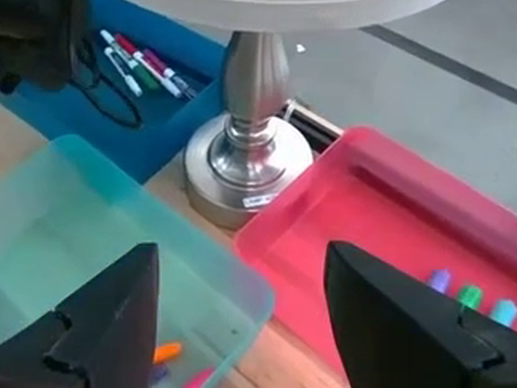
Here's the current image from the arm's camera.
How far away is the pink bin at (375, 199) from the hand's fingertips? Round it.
17 in.

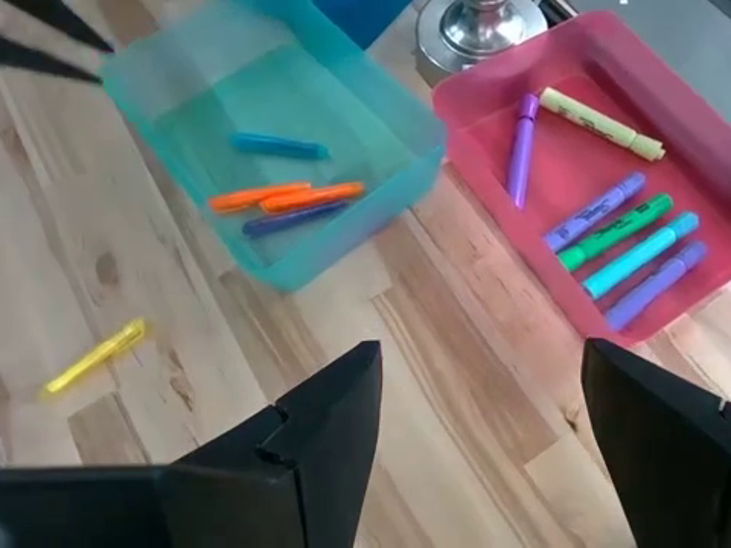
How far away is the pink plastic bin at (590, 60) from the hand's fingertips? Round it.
17 in.

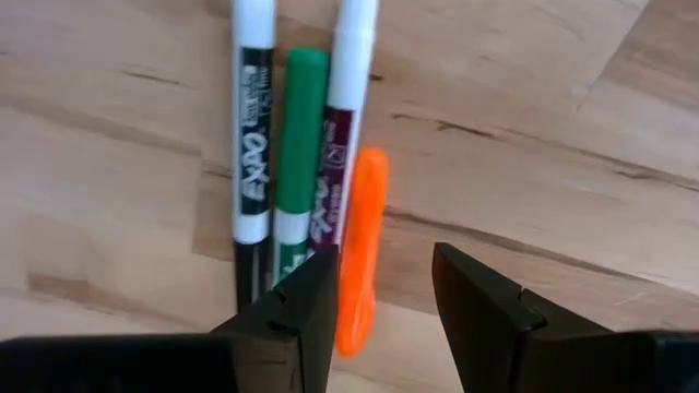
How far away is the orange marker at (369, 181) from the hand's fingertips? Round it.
1 in.

